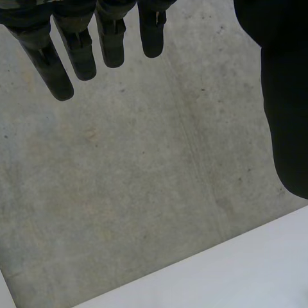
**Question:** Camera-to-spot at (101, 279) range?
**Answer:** roughly 66.8 centimetres

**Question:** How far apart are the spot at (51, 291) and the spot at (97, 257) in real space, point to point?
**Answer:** roughly 14.3 centimetres

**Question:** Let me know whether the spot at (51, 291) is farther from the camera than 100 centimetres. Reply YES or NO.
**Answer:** NO

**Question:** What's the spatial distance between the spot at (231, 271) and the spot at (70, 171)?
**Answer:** roughly 46.2 centimetres

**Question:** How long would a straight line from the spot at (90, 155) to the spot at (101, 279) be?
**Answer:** roughly 33.3 centimetres

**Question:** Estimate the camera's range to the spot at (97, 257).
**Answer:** roughly 66.6 centimetres

